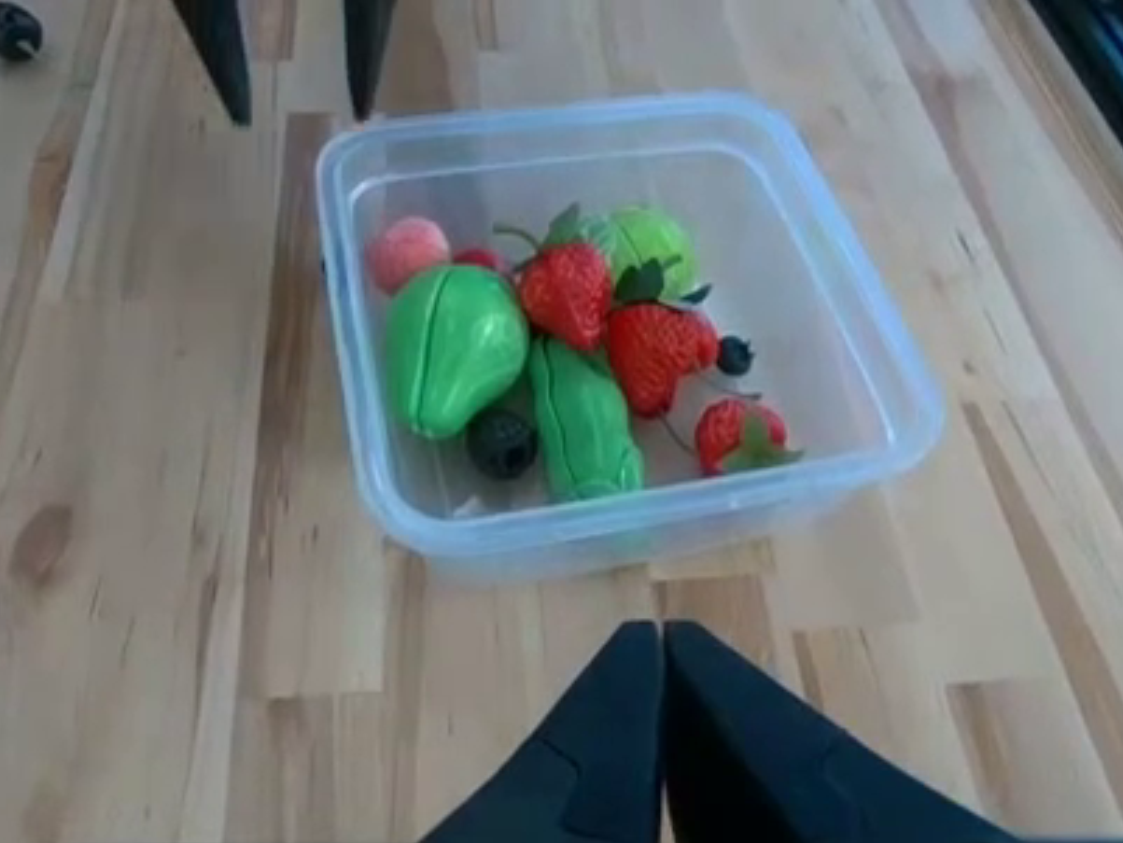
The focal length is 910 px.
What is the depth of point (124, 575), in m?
0.293
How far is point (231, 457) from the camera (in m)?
0.318
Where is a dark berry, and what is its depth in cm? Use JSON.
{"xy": [499, 432], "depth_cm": 31.6}
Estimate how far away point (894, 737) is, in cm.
28.8
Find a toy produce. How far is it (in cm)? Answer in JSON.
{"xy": [457, 331], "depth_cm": 30.2}
